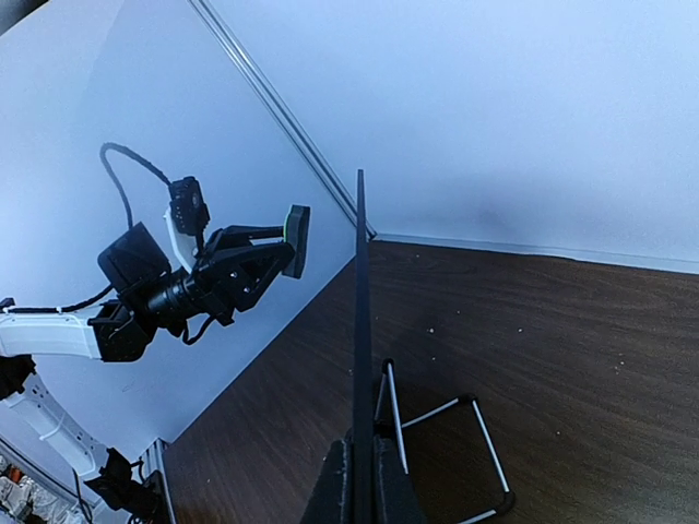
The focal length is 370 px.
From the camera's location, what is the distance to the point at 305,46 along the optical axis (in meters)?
0.59

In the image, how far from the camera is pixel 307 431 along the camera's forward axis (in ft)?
1.66

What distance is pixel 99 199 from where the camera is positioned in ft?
2.01

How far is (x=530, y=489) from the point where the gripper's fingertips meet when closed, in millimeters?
290

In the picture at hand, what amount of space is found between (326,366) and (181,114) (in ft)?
1.93

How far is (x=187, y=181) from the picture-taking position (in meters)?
0.32

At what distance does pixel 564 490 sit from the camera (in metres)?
0.25

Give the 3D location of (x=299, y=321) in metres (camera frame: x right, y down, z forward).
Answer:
(-0.119, 0.132, 0.786)

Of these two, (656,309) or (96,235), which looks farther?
(96,235)

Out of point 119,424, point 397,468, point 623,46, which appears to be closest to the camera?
point 397,468

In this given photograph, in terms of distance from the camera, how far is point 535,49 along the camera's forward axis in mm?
326

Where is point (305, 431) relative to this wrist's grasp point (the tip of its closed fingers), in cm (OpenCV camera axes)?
(-7.6, 20.1, 41.6)

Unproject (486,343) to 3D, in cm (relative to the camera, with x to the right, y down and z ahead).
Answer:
(17.0, 10.8, 45.1)

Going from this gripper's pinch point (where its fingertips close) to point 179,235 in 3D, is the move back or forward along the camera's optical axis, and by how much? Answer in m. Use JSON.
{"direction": "forward", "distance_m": 0.243}

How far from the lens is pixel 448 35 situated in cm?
39.3

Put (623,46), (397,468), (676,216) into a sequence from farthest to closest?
1. (676,216)
2. (623,46)
3. (397,468)

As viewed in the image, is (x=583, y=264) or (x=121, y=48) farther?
(x=121, y=48)

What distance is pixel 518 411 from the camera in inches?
13.73

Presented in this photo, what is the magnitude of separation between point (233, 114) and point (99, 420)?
74.7 centimetres

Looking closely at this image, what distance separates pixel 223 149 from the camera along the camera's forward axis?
74.5 cm

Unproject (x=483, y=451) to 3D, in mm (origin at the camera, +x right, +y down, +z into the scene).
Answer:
(134, 200, 336)

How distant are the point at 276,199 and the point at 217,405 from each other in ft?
1.55

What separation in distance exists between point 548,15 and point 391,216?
22.06 inches

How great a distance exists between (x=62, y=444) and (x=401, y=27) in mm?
783

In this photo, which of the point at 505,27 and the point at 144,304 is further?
the point at 144,304

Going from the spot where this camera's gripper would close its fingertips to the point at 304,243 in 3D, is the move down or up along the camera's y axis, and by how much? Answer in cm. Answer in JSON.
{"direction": "up", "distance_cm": 7.0}

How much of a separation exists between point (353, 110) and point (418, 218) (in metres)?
0.25
